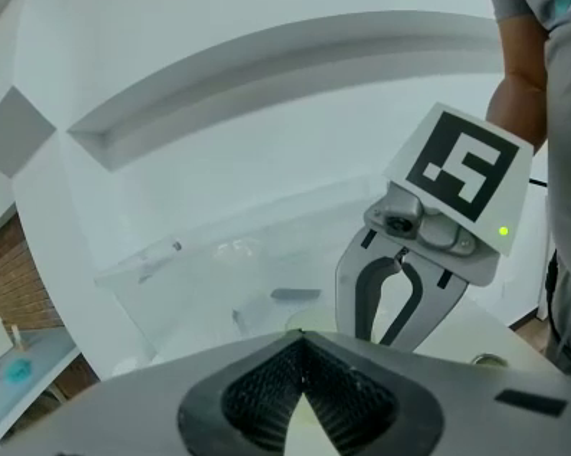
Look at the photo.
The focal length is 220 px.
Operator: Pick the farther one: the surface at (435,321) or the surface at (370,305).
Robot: surface at (370,305)
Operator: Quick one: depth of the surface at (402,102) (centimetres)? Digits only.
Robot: 59.4
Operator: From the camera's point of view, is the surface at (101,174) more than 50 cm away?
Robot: Yes.
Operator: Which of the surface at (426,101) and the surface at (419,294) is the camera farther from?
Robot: surface at (426,101)
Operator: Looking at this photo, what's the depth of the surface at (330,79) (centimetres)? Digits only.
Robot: 58.9
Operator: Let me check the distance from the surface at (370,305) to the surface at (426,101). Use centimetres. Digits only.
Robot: 76.6
